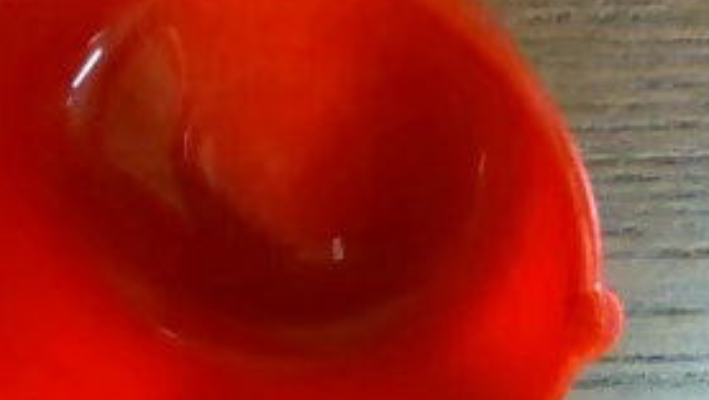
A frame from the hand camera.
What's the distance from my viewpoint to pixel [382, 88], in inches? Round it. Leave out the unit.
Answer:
3
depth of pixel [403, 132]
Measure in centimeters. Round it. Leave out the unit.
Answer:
9
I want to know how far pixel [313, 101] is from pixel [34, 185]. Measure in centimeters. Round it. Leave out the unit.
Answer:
3
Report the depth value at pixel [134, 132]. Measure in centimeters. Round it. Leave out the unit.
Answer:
9
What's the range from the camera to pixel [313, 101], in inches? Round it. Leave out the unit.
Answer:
4
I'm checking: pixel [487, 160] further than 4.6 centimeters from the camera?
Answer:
yes
